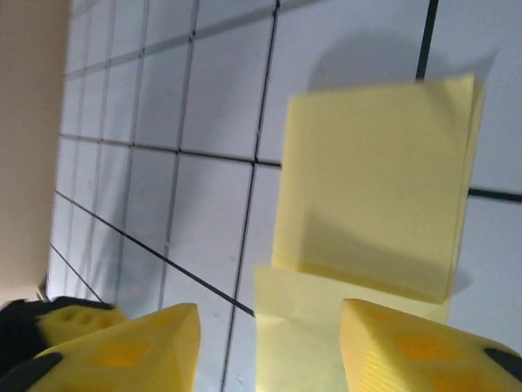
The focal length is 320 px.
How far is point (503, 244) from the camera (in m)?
0.122
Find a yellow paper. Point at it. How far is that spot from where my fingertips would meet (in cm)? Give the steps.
Where the fingertips would meet: pixel (267, 318), depth ≈ 9.3 cm
Yellow paper: pixel (378, 165), depth ≈ 15.8 cm
Ahead = object depth − fingertip depth = 15.8 − 9.3 = 6.5 cm
Right of the fingertips ≈ 5.6 cm
Down from the fingertips ≈ -5.1 cm
Straight-line distance = √(ahead² + right² + down²) = √(6.5² + 5.6² + (-5.1)²) = 10.0 cm
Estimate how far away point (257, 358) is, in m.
0.211
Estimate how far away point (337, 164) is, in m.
0.174
